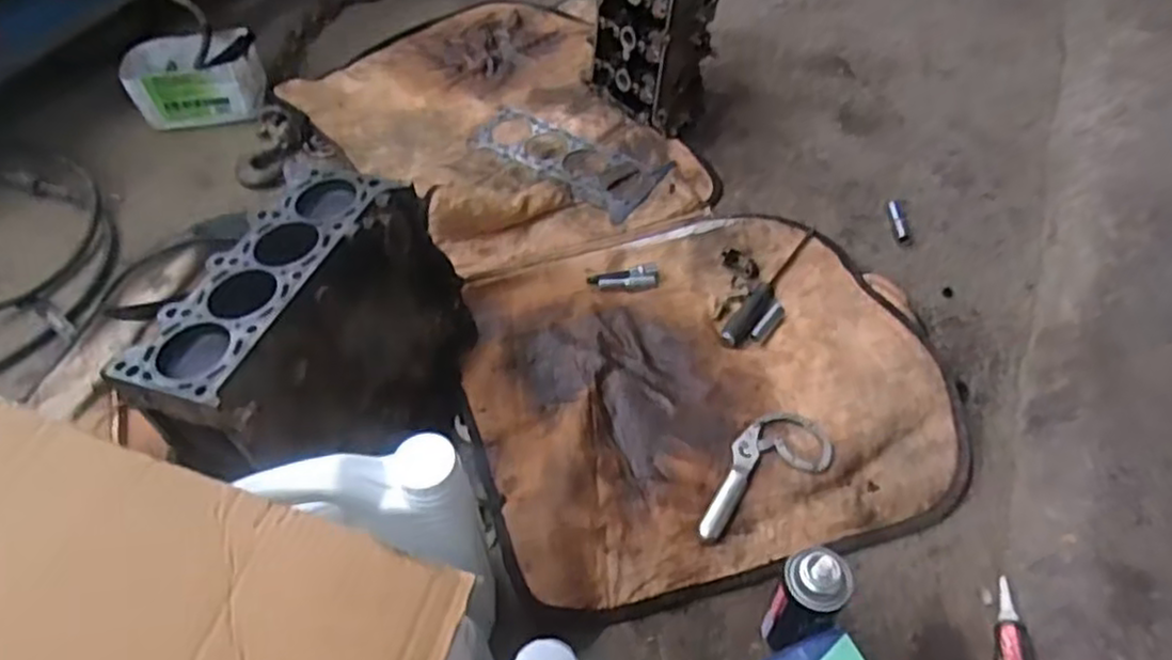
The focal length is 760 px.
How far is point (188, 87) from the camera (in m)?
1.244
